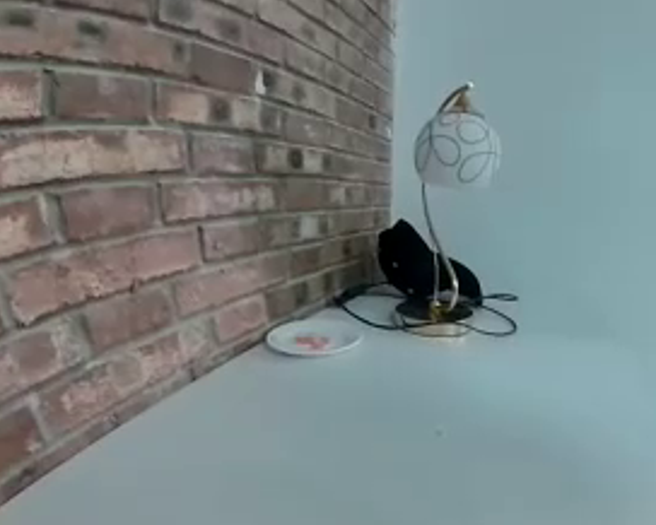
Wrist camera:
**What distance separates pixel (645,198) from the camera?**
71.6 cm.

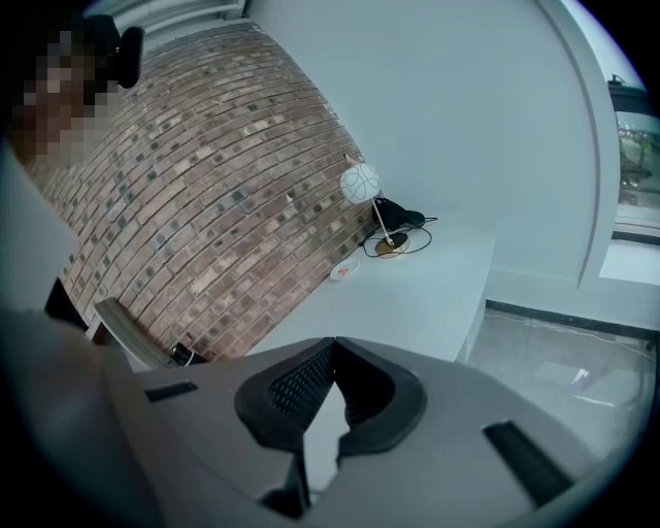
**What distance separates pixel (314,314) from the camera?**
57.6 cm.

